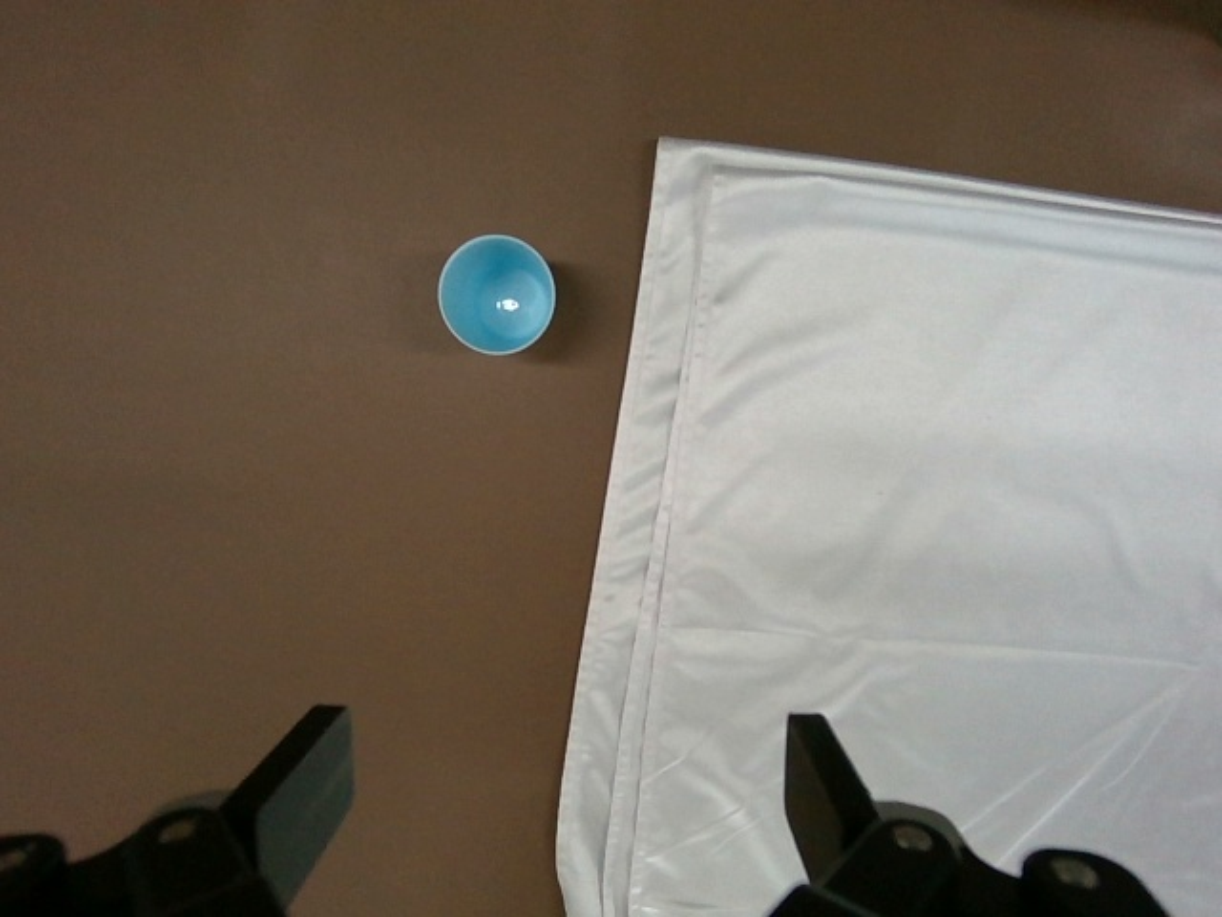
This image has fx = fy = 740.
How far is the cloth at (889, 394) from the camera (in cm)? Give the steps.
True span ≈ 50.4 cm
Opposite edges: (889, 169), (889, 797)
Span in pixels = 797 - 169 = 628 px
Depth = focal length · true span / span in pixels = 740 · 50.4 / 628 = 59.4 cm
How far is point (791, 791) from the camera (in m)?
0.148
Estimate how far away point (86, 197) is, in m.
0.551
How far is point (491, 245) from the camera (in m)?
0.498
